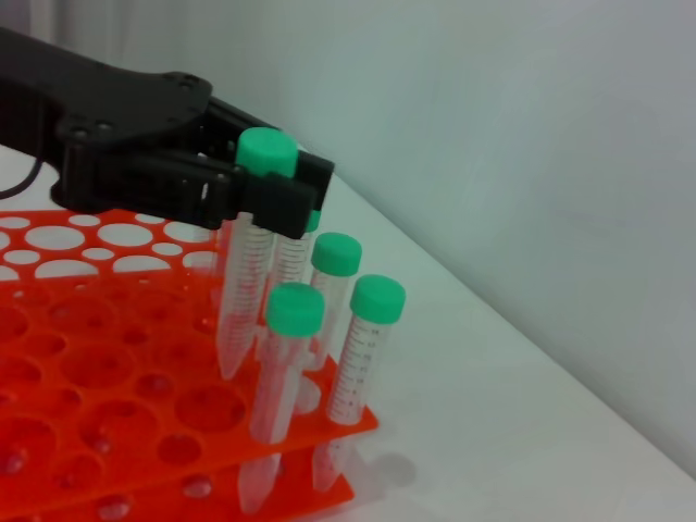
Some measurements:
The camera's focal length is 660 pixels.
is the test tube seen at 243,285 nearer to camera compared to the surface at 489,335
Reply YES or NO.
YES
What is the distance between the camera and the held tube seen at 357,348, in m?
It's roughly 0.265 m from the lens.
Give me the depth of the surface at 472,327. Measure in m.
That's 0.477 m.
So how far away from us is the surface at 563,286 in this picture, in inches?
18.5 in, roughly.
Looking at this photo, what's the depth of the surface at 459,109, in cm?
I'd say 52.5 cm.
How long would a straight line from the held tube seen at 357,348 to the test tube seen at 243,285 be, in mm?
Somewhere around 52 mm.
